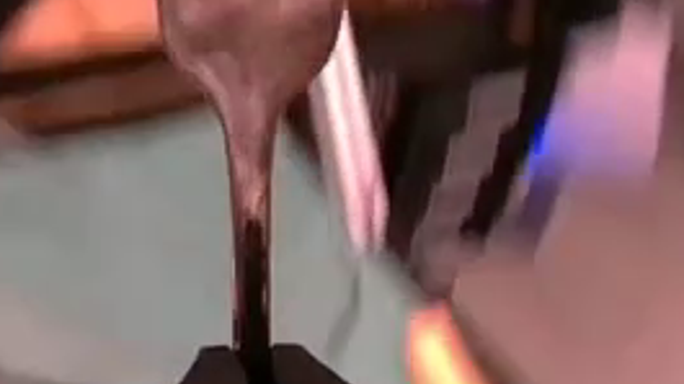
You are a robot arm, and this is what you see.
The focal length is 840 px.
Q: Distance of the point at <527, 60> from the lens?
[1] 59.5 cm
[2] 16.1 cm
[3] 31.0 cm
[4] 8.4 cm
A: [1]
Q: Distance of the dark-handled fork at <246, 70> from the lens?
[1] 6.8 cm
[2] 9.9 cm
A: [2]
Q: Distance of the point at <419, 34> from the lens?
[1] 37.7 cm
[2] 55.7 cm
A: [2]
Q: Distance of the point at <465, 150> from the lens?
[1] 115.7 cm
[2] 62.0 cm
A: [2]
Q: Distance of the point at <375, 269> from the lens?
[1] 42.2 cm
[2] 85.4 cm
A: [1]
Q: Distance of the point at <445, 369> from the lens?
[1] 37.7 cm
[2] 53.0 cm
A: [1]
